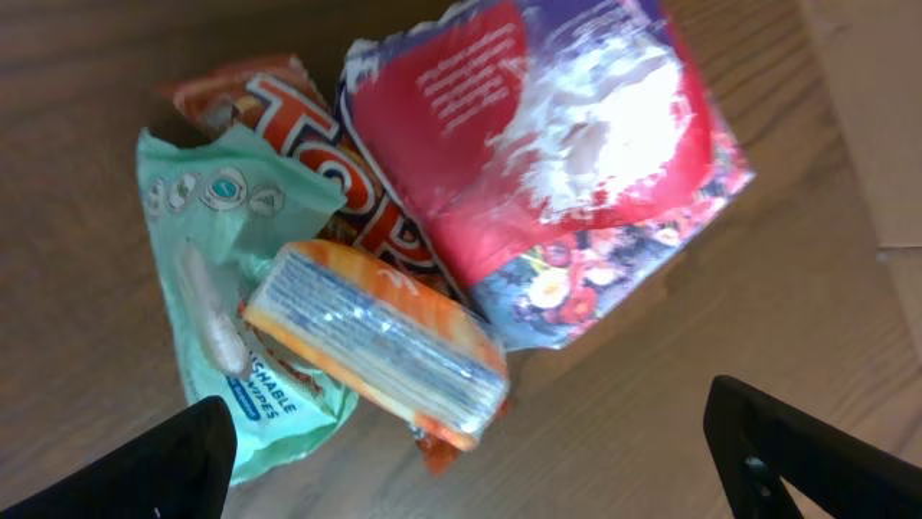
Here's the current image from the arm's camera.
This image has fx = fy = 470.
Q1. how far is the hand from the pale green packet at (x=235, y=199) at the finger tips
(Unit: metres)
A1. 0.094 metres away.

